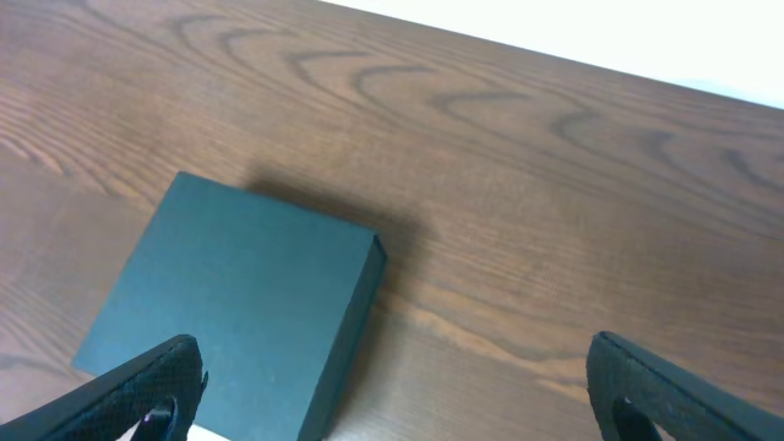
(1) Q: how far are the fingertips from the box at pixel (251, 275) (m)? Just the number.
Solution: 0.255
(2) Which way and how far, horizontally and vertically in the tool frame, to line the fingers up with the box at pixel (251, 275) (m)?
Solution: left by 0.113, then down by 0.106
